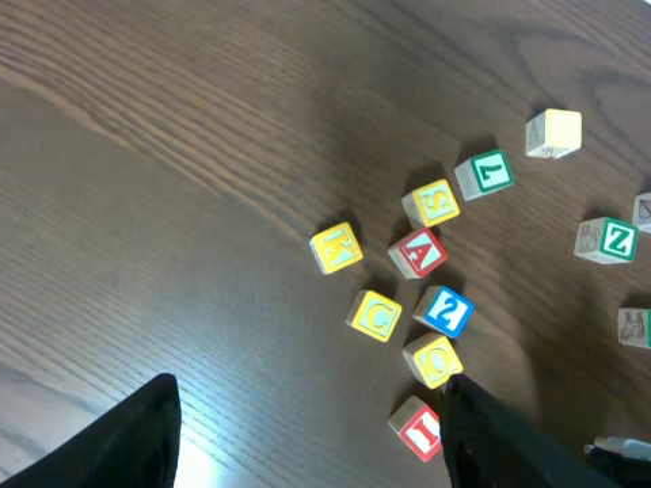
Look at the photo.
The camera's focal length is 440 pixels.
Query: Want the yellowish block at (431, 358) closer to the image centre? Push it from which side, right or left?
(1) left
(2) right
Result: 2
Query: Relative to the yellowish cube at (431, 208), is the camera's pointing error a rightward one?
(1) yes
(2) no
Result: 2
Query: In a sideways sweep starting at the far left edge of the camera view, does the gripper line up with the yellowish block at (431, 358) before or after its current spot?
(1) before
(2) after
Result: 2
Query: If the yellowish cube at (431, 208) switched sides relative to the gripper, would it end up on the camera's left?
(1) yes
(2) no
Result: 1
